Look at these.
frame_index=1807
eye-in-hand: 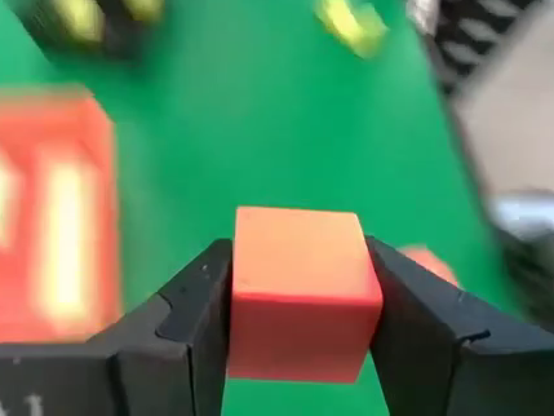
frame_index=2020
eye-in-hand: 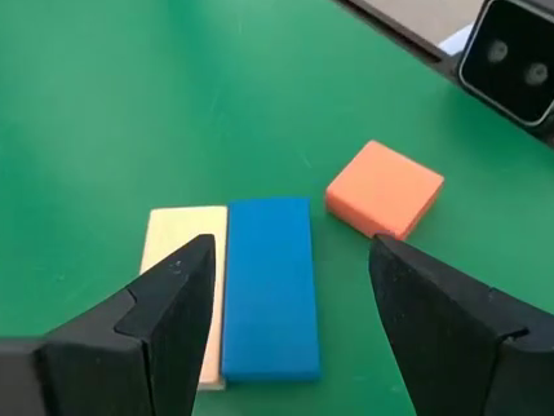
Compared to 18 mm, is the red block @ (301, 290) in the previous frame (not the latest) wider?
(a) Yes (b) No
(a)
